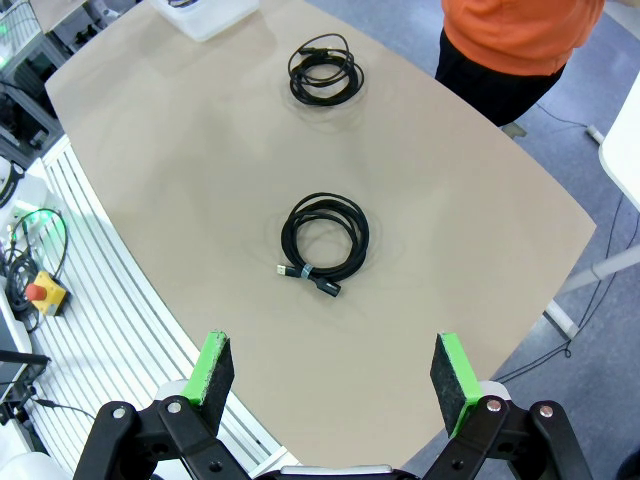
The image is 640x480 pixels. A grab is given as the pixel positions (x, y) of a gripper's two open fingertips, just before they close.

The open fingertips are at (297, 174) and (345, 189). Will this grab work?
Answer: No

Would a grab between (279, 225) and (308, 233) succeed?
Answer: Yes

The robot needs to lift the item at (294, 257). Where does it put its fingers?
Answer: [[342, 238], [374, 229]]

